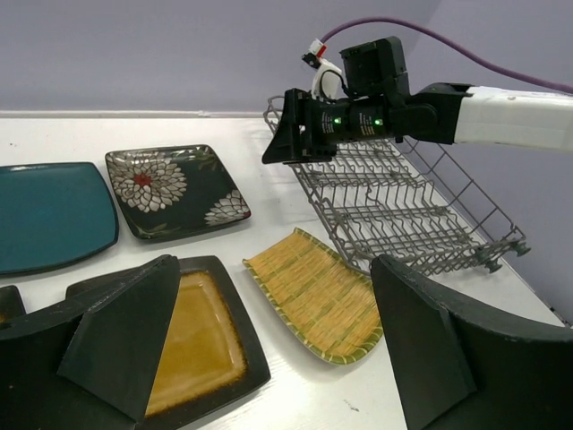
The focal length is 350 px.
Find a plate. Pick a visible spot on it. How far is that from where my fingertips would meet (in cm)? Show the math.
Where the fingertips would meet: pixel (275, 258), depth ≈ 14.9 cm
Plate: pixel (175, 192), depth ≈ 56.8 cm
Ahead = object depth - fingertip depth = 56.8 - 14.9 = 41.9 cm
Right of the fingertips ≈ -17.8 cm
Down from the fingertips ≈ -6.2 cm
Distance = √(ahead² + right² + down²) = √(41.9² + (-17.8)² + (-6.2)²) = 45.9 cm
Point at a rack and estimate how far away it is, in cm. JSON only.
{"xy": [400, 201], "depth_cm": 78.9}
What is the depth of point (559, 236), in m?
0.720
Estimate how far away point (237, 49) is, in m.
0.720
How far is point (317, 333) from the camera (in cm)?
48.4
